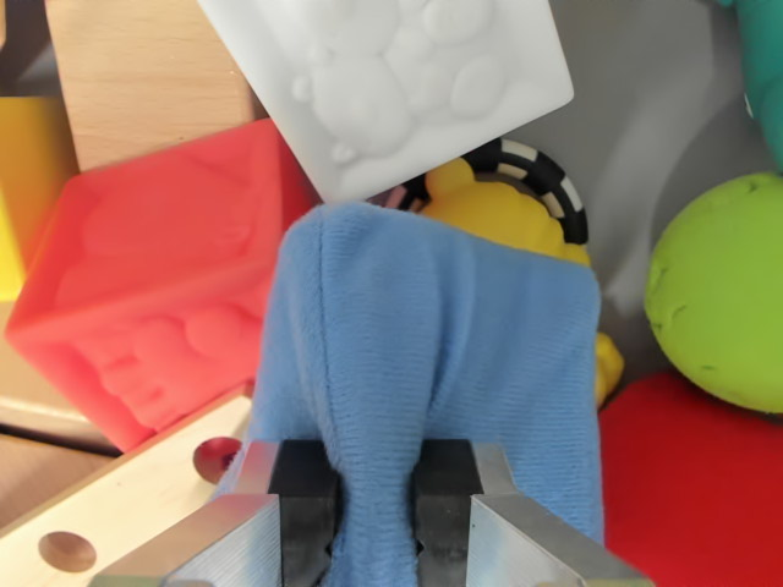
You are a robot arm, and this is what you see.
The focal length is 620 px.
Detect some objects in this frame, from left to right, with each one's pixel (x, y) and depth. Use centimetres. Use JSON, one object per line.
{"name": "wooden block", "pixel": [28, 404], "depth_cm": 17.0}
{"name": "wooden block", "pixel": [33, 472], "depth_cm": 18.2}
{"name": "yellow block", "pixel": [37, 158], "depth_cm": 15.0}
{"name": "wooden board with holes", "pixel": [69, 539], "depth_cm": 15.7}
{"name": "wooden block", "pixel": [138, 77], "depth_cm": 15.1}
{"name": "red rubber block", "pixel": [143, 301], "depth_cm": 12.1}
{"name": "white rubber block", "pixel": [370, 97], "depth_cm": 12.0}
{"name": "yellow rubber toy", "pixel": [499, 213], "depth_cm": 15.4}
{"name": "red rubber block", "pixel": [694, 479], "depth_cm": 14.9}
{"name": "green ball", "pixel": [713, 306], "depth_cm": 14.4}

